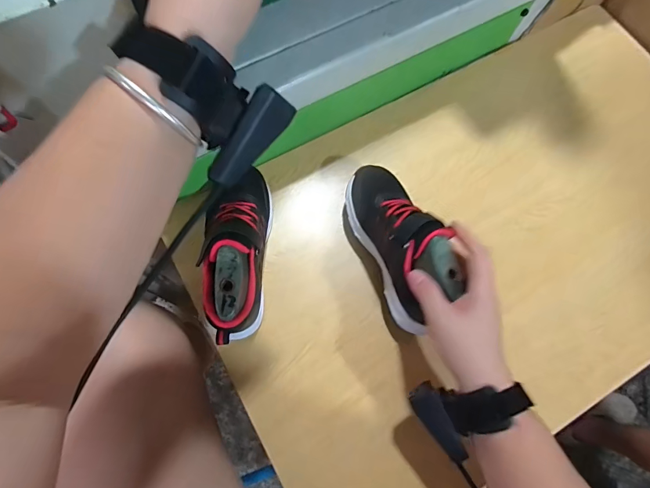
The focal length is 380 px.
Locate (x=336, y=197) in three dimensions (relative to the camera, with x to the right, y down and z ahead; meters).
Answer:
(0.015, -0.065, 0.526)

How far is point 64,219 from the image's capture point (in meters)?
0.174

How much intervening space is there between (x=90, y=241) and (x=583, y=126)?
67.1cm

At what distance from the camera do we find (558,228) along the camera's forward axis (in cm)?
53.1

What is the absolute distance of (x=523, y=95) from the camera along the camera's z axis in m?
0.602

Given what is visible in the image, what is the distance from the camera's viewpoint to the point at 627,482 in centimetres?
121.8

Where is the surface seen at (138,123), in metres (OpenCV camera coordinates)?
(-0.095, -0.061, 0.186)

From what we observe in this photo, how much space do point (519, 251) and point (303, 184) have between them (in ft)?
1.003

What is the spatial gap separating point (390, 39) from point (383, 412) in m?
0.435

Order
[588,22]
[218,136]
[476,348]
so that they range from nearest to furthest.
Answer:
[218,136], [476,348], [588,22]

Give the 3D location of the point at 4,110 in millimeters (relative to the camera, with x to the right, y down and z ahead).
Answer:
(-229, -95, 256)

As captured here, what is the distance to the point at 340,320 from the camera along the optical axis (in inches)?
18.71

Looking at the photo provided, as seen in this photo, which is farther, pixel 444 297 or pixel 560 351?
pixel 560 351

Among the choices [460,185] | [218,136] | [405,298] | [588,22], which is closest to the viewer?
[218,136]

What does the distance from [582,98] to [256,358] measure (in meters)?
0.618

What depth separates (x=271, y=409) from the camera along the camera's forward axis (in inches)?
17.06

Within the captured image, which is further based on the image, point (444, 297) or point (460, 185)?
point (460, 185)

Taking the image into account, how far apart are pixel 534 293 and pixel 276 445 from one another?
1.239 ft

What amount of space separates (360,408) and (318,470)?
0.266 ft

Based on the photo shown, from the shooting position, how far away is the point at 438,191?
551 millimetres

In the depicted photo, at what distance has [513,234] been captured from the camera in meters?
0.533

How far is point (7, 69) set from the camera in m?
0.237
